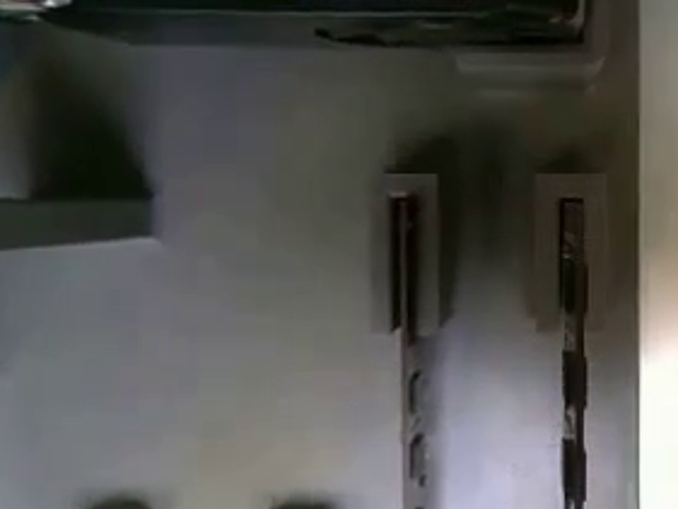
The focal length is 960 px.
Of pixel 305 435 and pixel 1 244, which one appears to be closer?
pixel 1 244

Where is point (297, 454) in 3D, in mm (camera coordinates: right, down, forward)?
(-9, 49, 236)

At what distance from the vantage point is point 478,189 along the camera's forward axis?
0.222m

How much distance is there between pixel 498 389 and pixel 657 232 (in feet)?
0.175

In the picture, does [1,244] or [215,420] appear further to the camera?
[215,420]

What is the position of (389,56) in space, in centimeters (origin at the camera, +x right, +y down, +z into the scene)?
(1.2, -4.6, 22.5)

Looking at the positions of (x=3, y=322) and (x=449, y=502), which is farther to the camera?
(x=3, y=322)

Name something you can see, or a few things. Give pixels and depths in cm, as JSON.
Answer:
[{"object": "tray", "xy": [266, 394], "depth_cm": 23.7}]

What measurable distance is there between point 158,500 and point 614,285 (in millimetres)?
124

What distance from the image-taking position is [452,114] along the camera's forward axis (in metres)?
0.222

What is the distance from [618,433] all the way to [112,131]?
0.141m

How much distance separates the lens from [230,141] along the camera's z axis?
0.235 metres

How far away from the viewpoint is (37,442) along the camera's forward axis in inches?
9.88

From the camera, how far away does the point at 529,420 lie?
0.730 feet

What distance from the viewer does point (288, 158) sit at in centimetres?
23.2

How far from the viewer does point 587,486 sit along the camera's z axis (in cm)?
21.9

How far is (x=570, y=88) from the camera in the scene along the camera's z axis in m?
0.217

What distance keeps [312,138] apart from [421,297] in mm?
46
